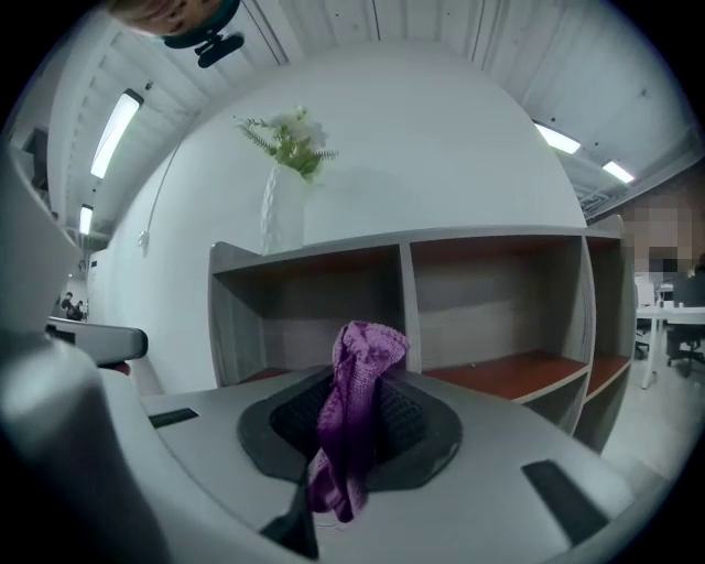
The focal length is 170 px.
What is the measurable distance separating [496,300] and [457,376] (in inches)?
6.37

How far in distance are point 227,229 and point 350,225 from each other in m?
0.374

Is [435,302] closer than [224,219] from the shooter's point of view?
Yes

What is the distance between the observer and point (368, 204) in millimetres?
337

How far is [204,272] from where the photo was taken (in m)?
0.412

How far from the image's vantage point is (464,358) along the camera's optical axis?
26.2 cm

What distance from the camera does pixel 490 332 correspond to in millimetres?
258

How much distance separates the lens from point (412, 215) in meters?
0.318

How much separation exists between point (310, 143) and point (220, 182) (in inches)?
18.06

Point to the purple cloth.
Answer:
[356, 414]

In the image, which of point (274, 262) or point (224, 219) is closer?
point (274, 262)

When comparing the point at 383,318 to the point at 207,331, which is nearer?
the point at 383,318

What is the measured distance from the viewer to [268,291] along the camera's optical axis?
0.355m

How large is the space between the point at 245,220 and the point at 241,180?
17.0 centimetres

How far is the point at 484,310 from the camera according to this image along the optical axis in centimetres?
26.5

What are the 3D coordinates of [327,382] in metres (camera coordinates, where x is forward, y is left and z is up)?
(0.090, 0.016, -0.060)

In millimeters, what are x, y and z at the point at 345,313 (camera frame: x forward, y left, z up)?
(322, 17, -62)

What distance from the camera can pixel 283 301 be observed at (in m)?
0.347
